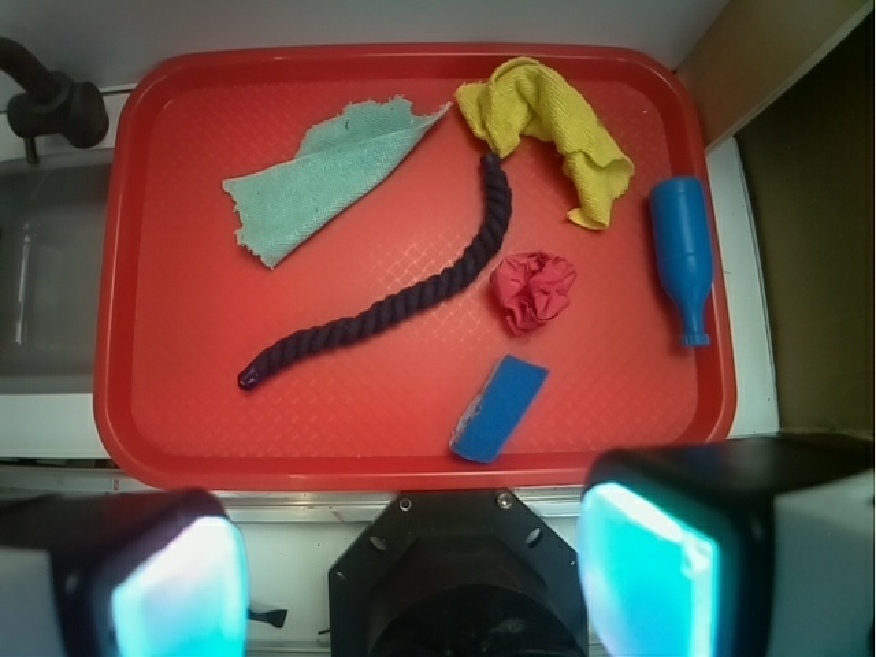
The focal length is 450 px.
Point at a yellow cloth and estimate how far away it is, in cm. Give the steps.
Pixel: (524, 99)
Endpoints: (490, 80), (618, 196)
Size in pixels = sqrt((618 - 490)**2 + (196 - 80)**2) = 173 px
Actual size ~ 11.4 cm
Distance from the camera = focal length * actual size / size in pixels = 450 * 11.4 / 173 = 29.7 cm
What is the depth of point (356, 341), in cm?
29.5
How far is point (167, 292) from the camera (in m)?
0.297
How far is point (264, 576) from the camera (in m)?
0.278
